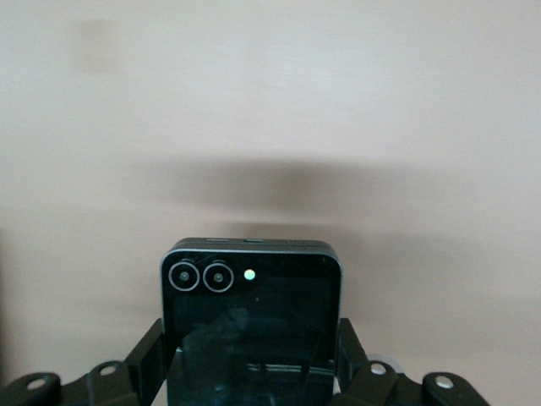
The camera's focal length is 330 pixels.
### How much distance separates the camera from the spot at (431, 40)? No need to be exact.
18 cm

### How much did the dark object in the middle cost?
Can't tell from the photo.

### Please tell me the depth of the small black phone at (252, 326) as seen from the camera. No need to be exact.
14 cm

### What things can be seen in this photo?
A black phone is held by black gripper fingers in front of a plain, pale surface.

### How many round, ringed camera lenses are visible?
There are two ringed camera lenses.

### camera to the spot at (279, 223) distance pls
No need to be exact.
21 cm

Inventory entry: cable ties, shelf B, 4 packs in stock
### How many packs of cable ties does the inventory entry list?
4 packs

